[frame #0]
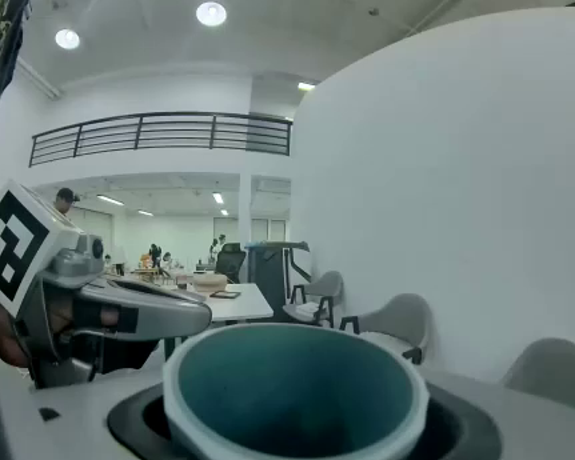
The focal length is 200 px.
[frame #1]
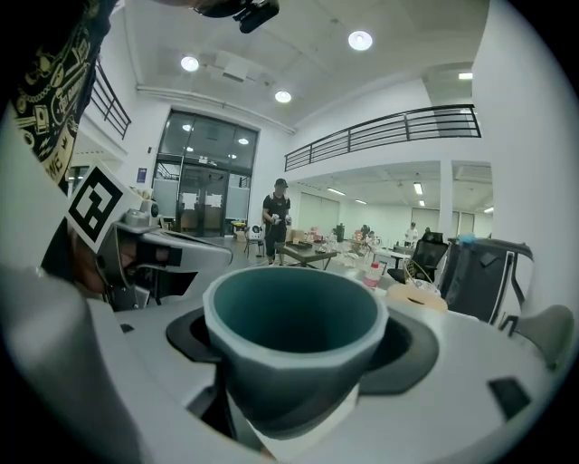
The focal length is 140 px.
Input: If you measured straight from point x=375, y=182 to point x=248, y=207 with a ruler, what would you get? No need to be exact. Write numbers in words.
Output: Four hundred seventy-six centimetres.
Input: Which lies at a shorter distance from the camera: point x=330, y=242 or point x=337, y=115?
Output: Point x=330, y=242.
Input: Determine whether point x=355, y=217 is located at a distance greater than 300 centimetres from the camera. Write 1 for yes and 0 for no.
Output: 1
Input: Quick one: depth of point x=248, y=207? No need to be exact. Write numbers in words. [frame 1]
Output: Five hundred forty-four centimetres.
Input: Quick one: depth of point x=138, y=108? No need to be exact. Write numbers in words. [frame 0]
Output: Three hundred fifty-five centimetres.
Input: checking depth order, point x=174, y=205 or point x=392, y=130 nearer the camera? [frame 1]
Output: Point x=392, y=130.
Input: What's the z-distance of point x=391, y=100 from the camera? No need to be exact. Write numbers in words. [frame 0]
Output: One hundred twenty-seven centimetres.
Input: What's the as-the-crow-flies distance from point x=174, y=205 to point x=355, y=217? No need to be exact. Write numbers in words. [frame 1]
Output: Seven hundred forty-nine centimetres.
